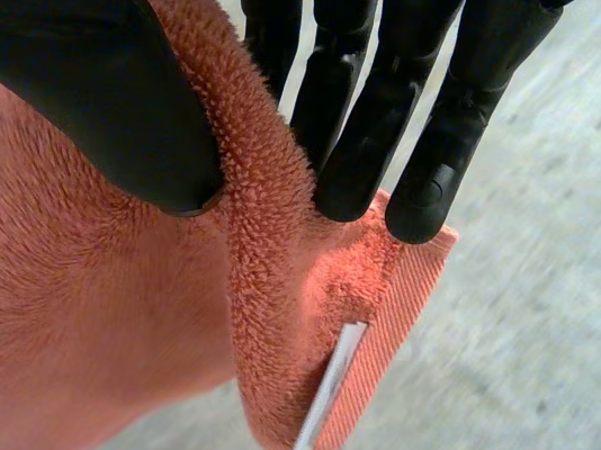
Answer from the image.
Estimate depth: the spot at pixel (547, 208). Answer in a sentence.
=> Seen from the camera, the spot at pixel (547, 208) lies at a depth of 59.5 cm.
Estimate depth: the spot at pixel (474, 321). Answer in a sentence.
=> Seen from the camera, the spot at pixel (474, 321) lies at a depth of 53.7 cm.
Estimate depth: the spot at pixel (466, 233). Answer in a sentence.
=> Seen from the camera, the spot at pixel (466, 233) lies at a depth of 58.3 cm.
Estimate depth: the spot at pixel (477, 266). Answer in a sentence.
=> Seen from the camera, the spot at pixel (477, 266) lies at a depth of 56.5 cm.
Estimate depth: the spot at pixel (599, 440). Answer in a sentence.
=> Seen from the camera, the spot at pixel (599, 440) lies at a depth of 47.8 cm.
